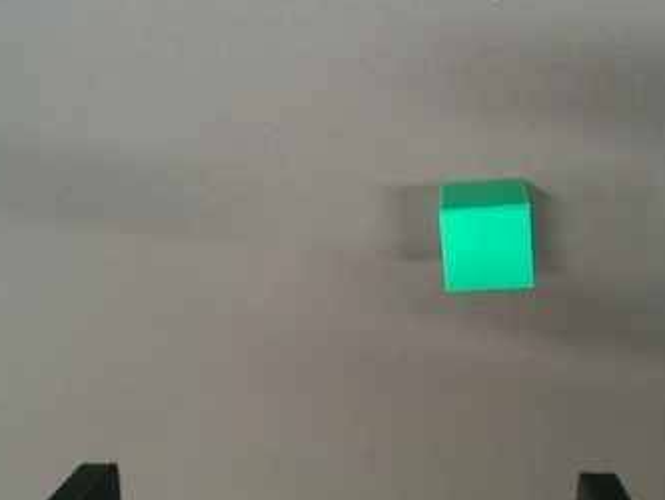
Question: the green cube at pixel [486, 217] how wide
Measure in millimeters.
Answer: 33

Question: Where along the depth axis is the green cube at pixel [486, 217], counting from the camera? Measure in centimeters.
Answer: 28.7

